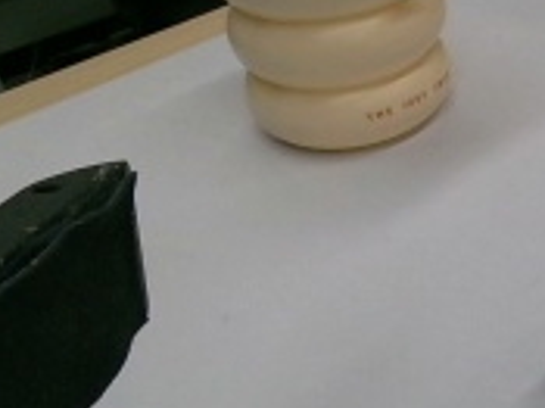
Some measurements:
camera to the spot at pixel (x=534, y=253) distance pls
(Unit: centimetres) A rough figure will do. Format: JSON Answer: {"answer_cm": 24}
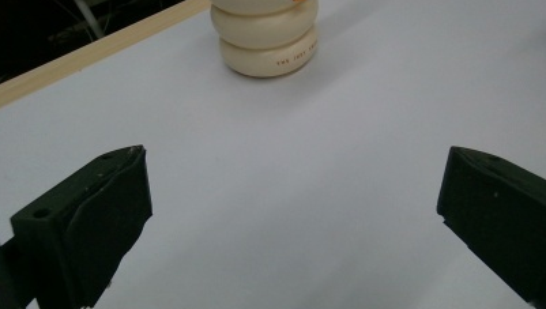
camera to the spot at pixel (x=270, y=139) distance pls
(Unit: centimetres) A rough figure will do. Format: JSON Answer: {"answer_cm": 25}
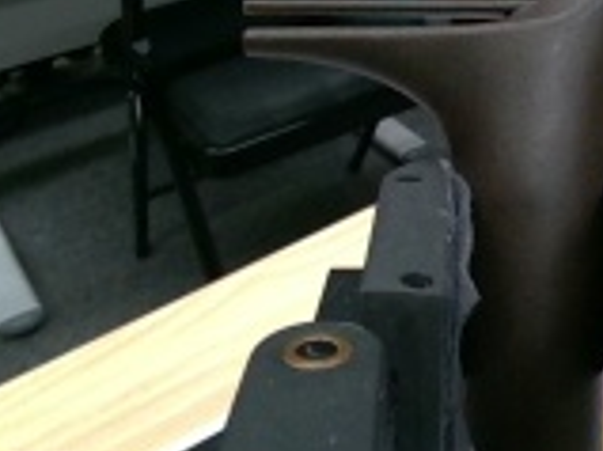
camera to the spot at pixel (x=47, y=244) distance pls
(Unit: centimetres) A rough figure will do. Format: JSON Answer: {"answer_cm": 160}
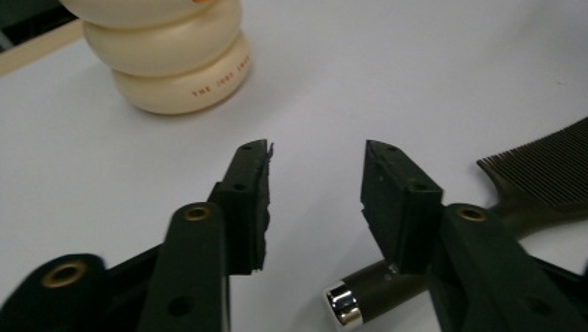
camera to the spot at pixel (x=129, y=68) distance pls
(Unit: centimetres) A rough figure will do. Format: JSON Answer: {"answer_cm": 19}
